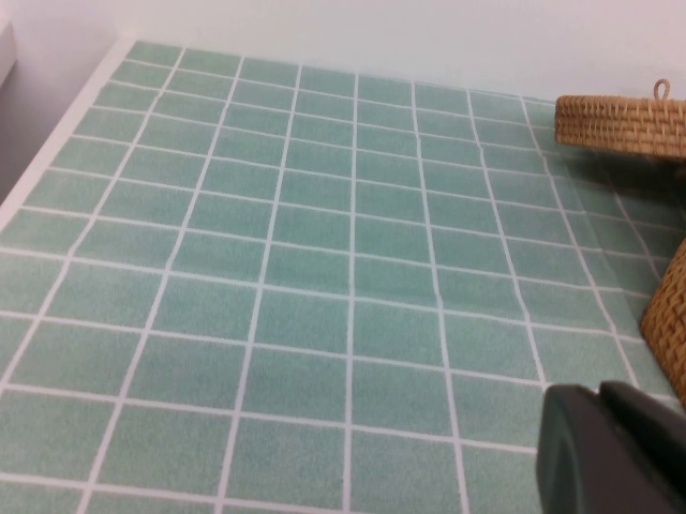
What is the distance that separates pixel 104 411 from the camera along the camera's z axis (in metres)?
0.305

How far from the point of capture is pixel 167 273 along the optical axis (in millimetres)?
387

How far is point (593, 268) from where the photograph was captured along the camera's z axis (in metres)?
0.480

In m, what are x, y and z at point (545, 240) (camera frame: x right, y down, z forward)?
(0.157, -0.024, 0.498)

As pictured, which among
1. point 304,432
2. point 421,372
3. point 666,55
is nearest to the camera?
point 304,432

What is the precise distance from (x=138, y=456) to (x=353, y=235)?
21.9 cm

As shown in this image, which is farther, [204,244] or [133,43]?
[133,43]

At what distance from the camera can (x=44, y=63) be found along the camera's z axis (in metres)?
0.655

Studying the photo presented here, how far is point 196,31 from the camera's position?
642 mm

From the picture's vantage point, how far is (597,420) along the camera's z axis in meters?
0.095

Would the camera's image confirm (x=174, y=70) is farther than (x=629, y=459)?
Yes

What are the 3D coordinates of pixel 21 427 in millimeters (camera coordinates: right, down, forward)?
(-141, 69, 291)

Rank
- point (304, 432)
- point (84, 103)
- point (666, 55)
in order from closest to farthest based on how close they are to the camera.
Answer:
point (304, 432)
point (84, 103)
point (666, 55)

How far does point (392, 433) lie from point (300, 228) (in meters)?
0.173

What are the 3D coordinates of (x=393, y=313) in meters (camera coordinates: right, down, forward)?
(0.033, 0.026, 0.397)

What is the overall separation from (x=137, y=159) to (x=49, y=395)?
0.719ft

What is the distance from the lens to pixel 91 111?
51.3cm

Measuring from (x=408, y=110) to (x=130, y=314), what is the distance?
0.377 meters

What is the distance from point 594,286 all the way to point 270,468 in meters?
0.279

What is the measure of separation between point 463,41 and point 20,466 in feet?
1.841

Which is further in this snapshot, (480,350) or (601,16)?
(601,16)

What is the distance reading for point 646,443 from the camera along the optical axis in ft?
0.299

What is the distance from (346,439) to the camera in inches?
12.54
